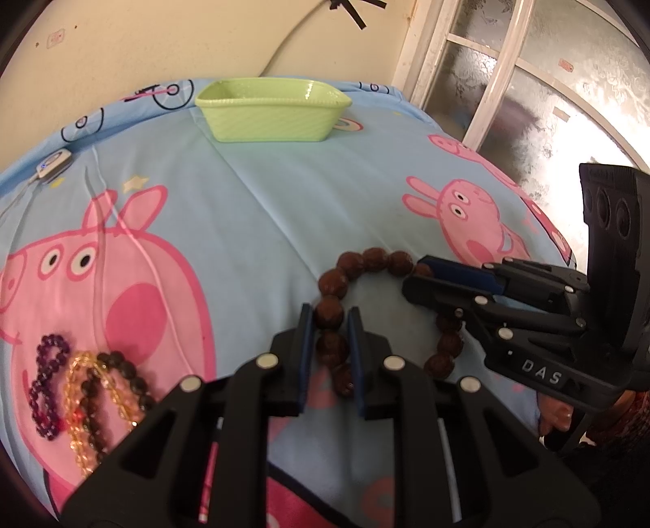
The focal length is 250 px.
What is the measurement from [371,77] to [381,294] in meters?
0.60

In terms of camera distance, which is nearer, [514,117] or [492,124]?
[514,117]

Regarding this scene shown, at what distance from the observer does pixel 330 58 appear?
410mm

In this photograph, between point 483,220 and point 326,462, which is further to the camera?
point 483,220

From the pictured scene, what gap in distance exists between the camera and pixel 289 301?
13.2 cm

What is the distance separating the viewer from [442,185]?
0.26m

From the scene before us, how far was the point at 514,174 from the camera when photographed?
1.448ft

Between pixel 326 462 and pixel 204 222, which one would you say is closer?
pixel 326 462

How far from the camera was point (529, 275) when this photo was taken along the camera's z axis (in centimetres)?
12.5

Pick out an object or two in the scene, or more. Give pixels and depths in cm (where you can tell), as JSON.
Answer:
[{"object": "green basket", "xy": [271, 110], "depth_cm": 21.5}, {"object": "dark bead bracelet", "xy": [118, 382]}, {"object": "amber bracelet", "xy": [83, 406]}, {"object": "blue cartoon bedsheet", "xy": [260, 211], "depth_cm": 17.3}, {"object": "purple bracelet", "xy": [47, 386]}, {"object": "brown walnut-bead bracelet", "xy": [368, 260]}]

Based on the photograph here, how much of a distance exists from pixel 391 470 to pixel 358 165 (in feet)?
0.84

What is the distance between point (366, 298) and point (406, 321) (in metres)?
0.03

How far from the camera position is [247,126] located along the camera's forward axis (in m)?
0.23

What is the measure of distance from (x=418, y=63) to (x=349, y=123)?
40.4 centimetres

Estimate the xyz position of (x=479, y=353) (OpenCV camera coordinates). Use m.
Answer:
(0.099, 0.062, 0.133)

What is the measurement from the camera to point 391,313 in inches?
5.51

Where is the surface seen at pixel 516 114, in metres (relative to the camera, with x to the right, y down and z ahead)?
(0.417, -0.318, 0.365)

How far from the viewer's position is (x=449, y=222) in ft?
0.70
